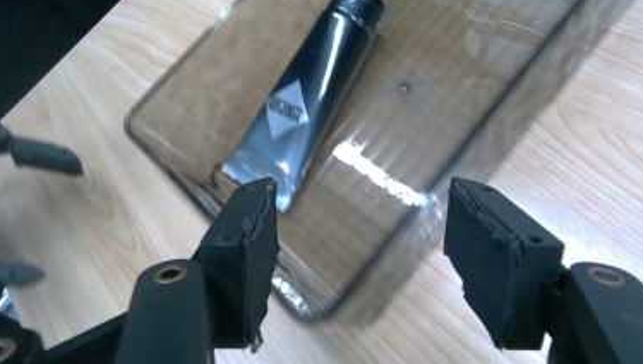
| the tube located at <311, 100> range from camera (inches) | 9 |
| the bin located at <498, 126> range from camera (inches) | 8 |
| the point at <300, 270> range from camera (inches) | 9 |
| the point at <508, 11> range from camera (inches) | 9 |
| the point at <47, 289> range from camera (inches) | 11 |
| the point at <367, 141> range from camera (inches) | 9 |
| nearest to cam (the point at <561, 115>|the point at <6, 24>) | point at <561, 115> |
